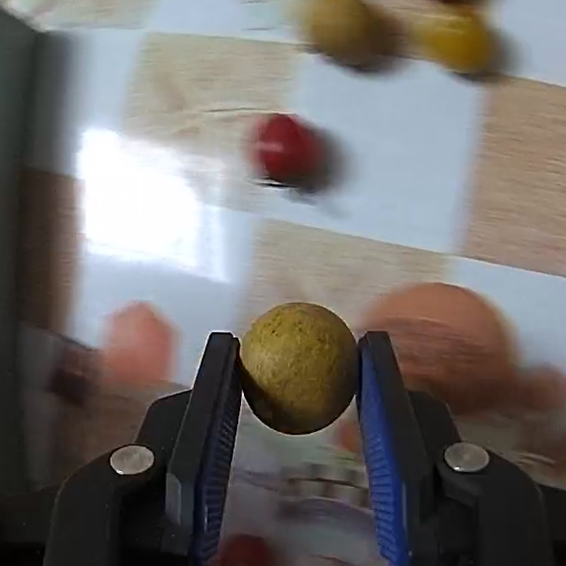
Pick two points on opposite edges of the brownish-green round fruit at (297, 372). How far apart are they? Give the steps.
Physical size ≈ 2.7 cm
Edge pixels: (297, 303), (297, 435)
Size in pixels = 435 − 303 = 132 px
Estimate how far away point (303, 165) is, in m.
0.181
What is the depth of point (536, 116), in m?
0.178
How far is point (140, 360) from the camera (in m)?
0.199
